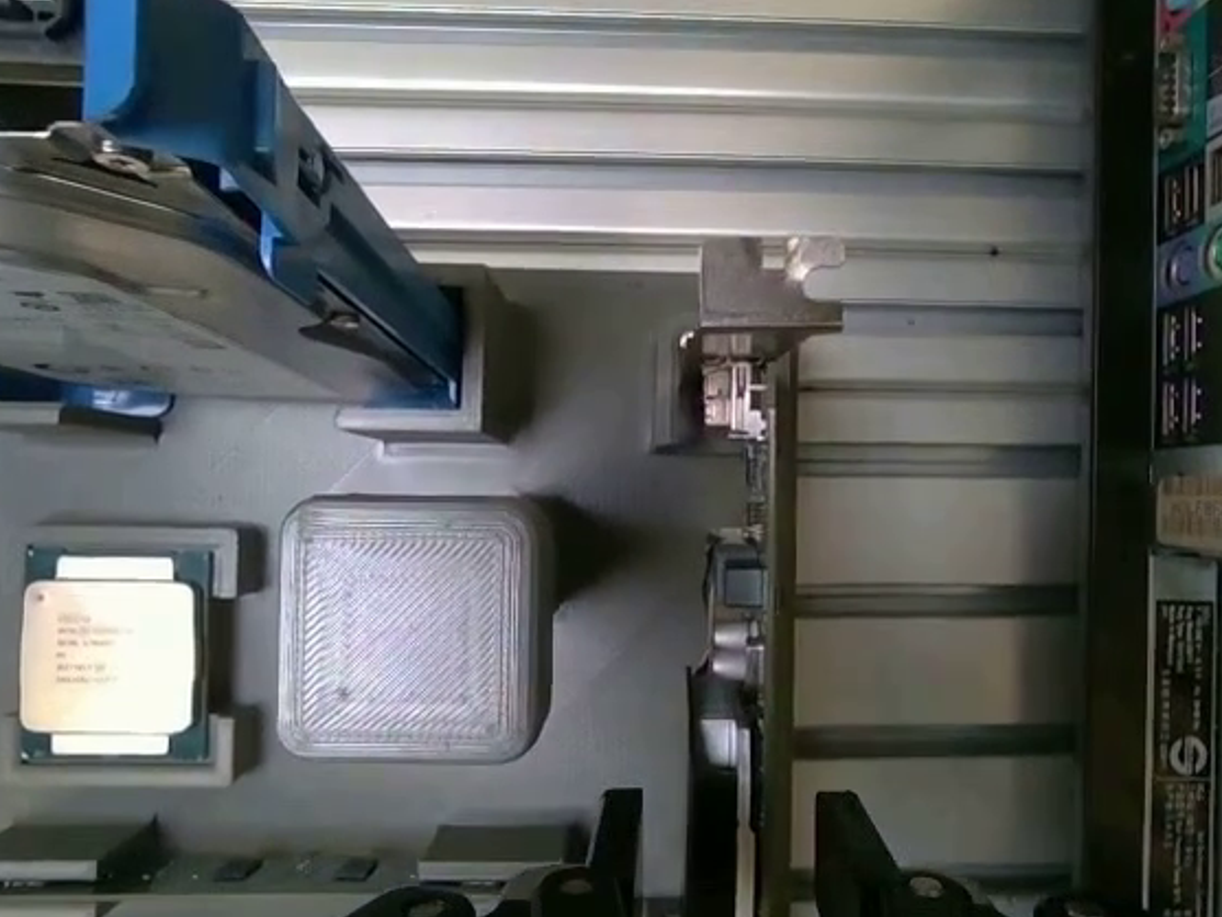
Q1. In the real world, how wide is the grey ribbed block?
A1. ~29 millimetres

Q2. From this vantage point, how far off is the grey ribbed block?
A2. ~91 millimetres

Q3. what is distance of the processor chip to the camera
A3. ~212 millimetres

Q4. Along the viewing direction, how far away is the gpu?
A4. ~156 millimetres

